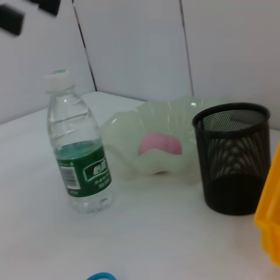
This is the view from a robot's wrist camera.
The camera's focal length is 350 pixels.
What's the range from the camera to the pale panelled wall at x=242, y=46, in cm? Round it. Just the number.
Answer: 56
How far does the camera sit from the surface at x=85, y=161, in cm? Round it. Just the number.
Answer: 42
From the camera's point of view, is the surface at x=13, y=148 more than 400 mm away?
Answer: yes
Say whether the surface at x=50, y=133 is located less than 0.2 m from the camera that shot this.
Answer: no
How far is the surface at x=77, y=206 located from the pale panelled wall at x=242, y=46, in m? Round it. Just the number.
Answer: 0.35
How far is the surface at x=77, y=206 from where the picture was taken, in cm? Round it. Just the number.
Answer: 45
